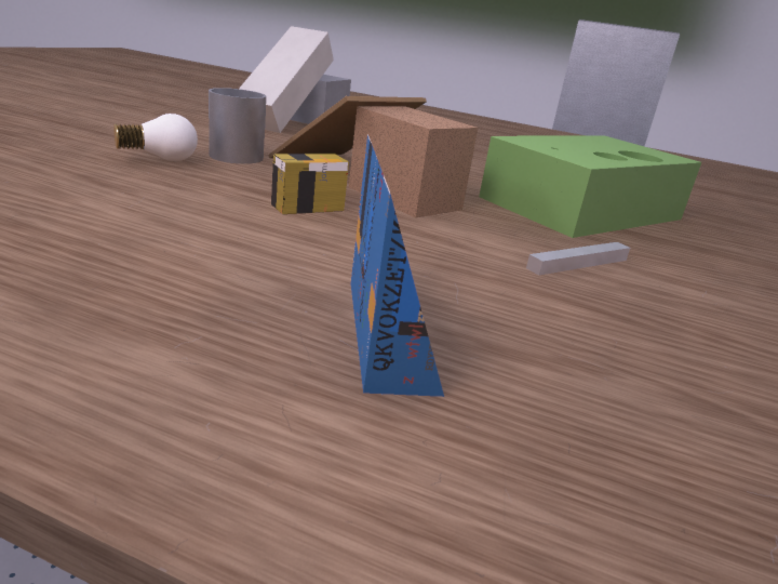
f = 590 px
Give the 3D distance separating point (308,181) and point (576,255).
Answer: 239mm
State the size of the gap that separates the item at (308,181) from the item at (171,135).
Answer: 141mm
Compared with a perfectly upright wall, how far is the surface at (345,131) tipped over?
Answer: 56°
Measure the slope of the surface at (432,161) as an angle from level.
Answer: 90°
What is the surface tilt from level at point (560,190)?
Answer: 90°
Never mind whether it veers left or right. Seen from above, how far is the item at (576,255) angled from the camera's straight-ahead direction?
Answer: 54°
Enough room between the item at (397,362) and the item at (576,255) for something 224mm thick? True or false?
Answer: False
